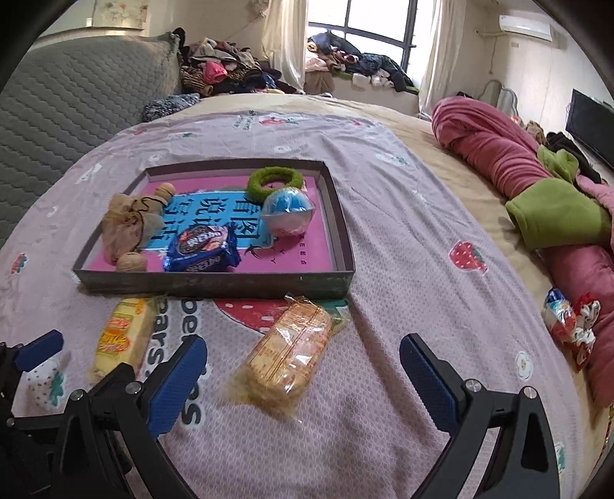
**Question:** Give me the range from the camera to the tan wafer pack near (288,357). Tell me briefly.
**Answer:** Its depth is about 0.141 m.

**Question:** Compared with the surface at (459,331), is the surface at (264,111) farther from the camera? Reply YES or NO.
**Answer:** YES

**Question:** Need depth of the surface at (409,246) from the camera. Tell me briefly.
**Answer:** Looks like 0.263 m.

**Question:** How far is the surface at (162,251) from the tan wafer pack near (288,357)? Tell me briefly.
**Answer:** Just about 0.190 m.

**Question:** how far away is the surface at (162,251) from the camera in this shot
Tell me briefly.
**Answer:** Maybe 0.231 m.

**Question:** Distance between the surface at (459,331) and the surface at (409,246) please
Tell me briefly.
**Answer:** Best guess: 0.119 m.

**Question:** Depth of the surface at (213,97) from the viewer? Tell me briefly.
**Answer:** Looks like 1.153 m.

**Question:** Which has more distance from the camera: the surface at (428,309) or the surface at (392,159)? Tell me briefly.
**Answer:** The farther one is the surface at (392,159).

